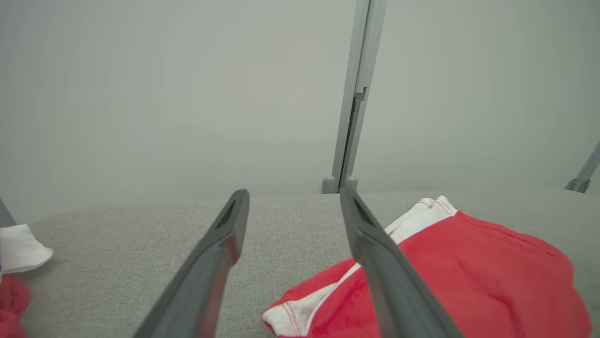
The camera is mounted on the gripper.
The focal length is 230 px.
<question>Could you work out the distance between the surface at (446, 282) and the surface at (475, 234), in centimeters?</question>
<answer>10.4 centimeters.</answer>
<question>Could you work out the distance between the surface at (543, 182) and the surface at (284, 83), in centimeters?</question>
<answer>107.2 centimeters.</answer>
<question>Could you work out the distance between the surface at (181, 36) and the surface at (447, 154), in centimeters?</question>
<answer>81.9 centimeters.</answer>
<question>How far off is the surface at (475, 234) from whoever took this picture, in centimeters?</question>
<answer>26.7 centimeters.</answer>
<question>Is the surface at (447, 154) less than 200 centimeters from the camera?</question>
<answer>Yep.</answer>
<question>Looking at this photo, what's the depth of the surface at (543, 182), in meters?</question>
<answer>0.868 meters.</answer>
